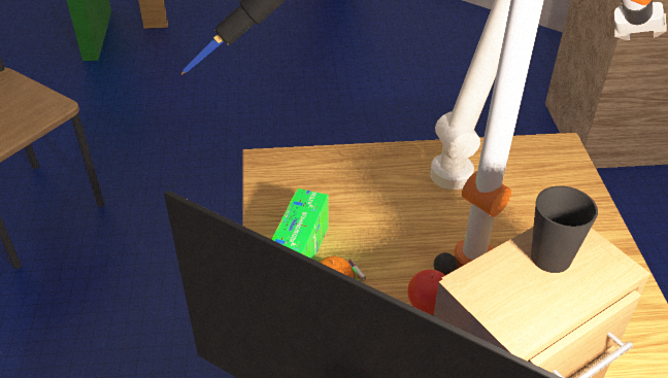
**Question:** So how far away from us is the box @ (x=304, y=222) in this picture? No need to be exact. Spell it out.
**Answer:** One hundred thirty-nine centimetres.

**Question:** Tell me the distance from the viewpoint to the ball @ (x=445, y=263). No need to be exact. Spell it out.
**Answer:** One hundred thirty-nine centimetres.

**Question:** Estimate the distance that separates the ball @ (x=445, y=263) and the cup @ (x=557, y=238). No need to be exact. Spell it out.
**Answer:** Forty-one centimetres.

**Question:** what depth is the point at (x=502, y=55) at
No need to be exact. Spell it out.
**Answer:** One hundred eleven centimetres.

**Question:** 200 centimetres — is the cup @ (x=557, y=238) closer than that to the camera? (yes/no)
**Answer:** Yes.

**Question:** Give me the range from the camera to the point at (x=310, y=251). No need to be exact. Spell it out.
**Answer:** One hundred forty centimetres.

**Question:** I need the actual distance from the point at (x=310, y=251) to the point at (x=502, y=55), not the on-screen one. No need to be exact. Spell it out.
**Answer:** Fifty-three centimetres.

**Question:** Find the distance between the point at (x=593, y=129) and the camera. No need to be exact. Spell it out.
**Answer:** Two hundred eighty-one centimetres.

